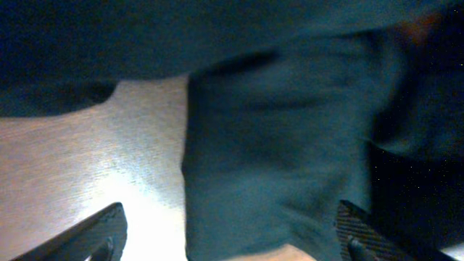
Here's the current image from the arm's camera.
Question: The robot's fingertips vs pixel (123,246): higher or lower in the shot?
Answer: higher

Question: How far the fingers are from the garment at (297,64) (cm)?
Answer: 9.1cm

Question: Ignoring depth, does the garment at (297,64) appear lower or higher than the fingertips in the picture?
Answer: higher

